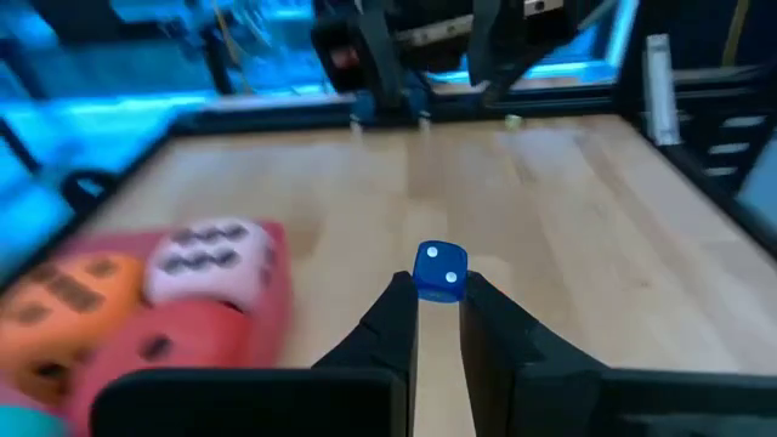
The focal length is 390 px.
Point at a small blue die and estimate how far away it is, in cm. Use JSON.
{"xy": [440, 270], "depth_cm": 10.1}
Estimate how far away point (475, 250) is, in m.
0.382
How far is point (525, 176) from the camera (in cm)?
48.1
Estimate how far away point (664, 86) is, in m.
0.497
